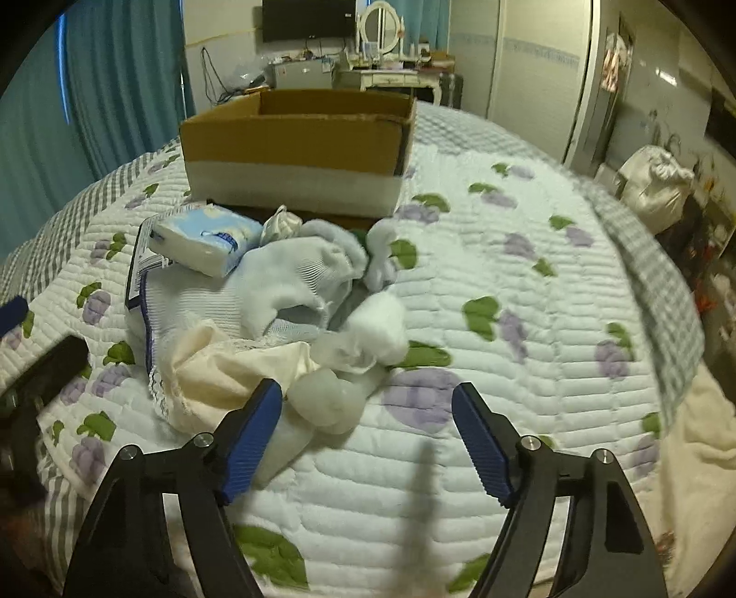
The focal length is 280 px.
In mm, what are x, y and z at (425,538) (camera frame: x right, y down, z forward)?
(28, 111, 101)

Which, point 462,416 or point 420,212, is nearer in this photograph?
point 462,416

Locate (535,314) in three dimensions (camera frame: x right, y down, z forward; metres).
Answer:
(0.144, 0.006, 0.212)

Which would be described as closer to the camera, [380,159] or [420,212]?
[380,159]

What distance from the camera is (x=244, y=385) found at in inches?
4.36

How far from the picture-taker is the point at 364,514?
4.11 inches

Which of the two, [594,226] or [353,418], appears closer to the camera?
[353,418]

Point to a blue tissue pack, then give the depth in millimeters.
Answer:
(205, 239), 127 millimeters

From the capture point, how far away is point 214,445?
0.07 meters

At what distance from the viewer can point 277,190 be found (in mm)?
224

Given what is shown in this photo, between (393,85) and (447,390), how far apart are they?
7.369ft

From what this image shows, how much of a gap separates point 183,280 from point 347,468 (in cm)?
13.2

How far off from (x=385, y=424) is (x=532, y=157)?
0.51 metres

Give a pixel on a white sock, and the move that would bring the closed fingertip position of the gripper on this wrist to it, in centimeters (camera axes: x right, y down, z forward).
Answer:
(327, 400), offset (-1.8, 0.2, -1.5)

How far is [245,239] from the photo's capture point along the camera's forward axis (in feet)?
0.51

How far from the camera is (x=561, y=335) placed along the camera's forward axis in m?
0.20

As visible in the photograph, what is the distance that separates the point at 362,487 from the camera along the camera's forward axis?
4.41 inches

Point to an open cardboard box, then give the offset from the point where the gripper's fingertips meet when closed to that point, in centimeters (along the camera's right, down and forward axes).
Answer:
[295, 147], offset (-5.9, -16.4, 6.5)

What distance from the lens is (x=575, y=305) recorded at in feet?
0.72

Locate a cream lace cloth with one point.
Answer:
(221,373)

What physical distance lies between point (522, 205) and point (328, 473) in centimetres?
35.3
